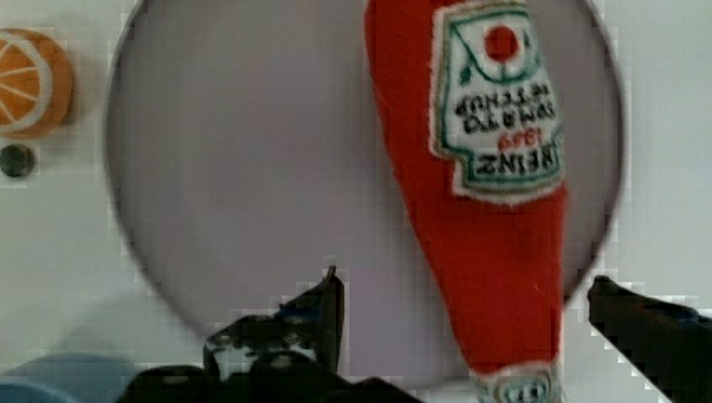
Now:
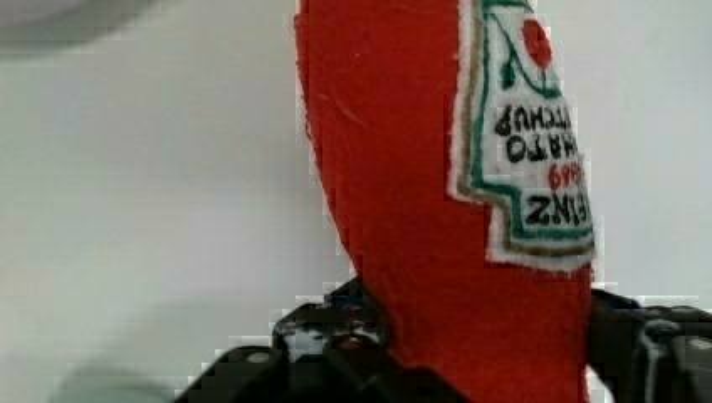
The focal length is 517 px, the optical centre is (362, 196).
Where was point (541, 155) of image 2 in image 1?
moved
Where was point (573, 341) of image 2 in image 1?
moved
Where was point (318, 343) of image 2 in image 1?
on the gripper
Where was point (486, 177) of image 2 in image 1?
moved
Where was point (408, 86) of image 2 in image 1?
moved
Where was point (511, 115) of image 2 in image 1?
moved
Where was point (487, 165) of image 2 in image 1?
moved
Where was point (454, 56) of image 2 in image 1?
moved
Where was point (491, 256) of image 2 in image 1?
moved
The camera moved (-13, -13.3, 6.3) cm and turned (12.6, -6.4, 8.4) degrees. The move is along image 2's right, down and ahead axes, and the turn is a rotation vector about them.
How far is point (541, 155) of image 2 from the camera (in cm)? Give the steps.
In image 1: it moved, so can't triangulate
Depth ≈ 11.9 cm
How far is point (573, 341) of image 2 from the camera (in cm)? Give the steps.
In image 1: it moved, so can't triangulate
Depth ≈ 13.2 cm
